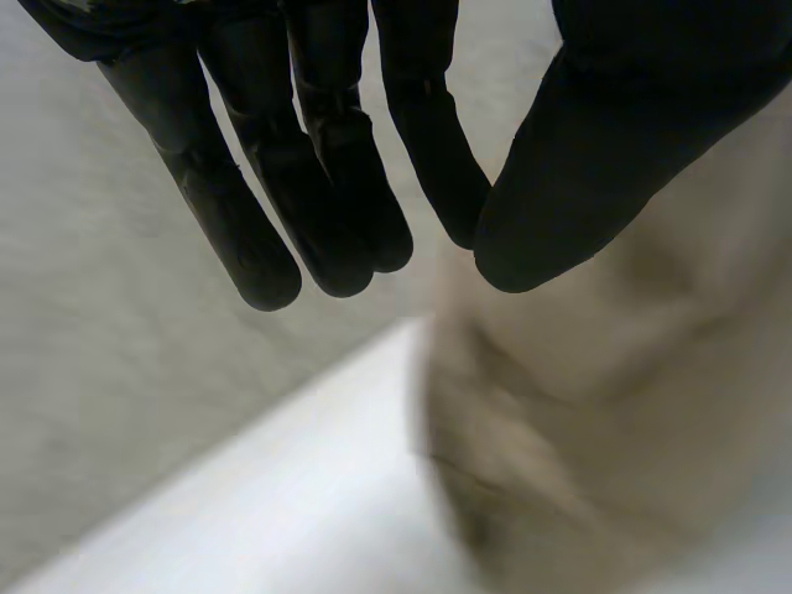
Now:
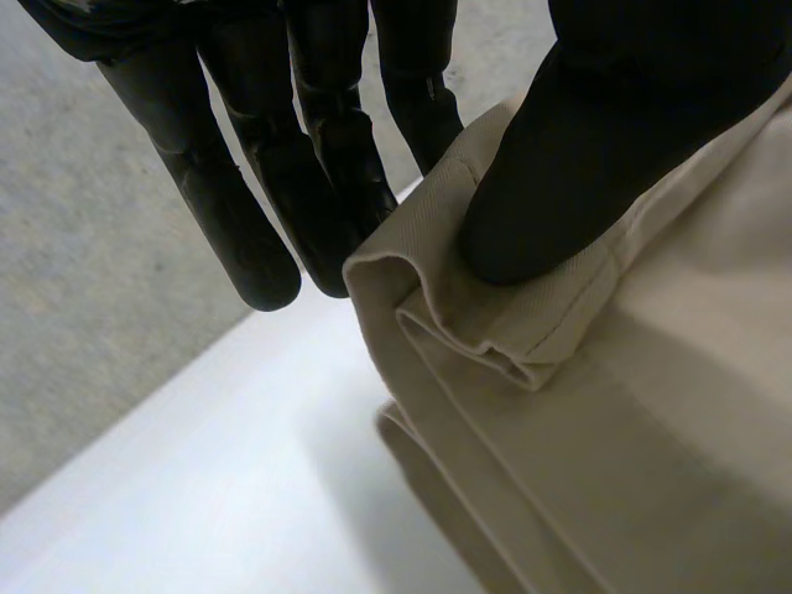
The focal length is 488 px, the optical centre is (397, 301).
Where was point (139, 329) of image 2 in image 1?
[19, 513]
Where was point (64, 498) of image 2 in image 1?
out of view
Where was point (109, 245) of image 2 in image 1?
[10, 420]
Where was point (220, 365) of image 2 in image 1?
[95, 563]
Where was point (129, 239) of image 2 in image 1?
[34, 414]
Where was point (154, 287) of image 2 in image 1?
[48, 466]
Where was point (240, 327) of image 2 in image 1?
[134, 513]
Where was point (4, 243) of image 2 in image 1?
out of view
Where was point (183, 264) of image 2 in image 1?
[87, 441]
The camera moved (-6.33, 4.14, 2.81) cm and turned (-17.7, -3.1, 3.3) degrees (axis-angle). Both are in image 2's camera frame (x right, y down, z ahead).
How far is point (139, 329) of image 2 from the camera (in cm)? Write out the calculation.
In image 1: (19, 513)
Lens distortion: small
Without the rotation = (19, 513) rotated by (17.7, 3.1, -3.3) degrees = (95, 364)
Shift in x = 95 - 139 = -44 px
Pixels from centre = 95 - 397 = -302 px
Depth = (focal length * move right - pixels from centre * move ahead) / shift = (488 * (-6.33) - (-302) * 2.81) / (-44) = (-3089.04 - (-848.62)) / (-44) = -2240.42 / (-44) = 50.9 cm
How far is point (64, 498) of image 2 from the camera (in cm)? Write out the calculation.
In image 1: out of view, so can't triangulate
Depth ~ 41.9 cm
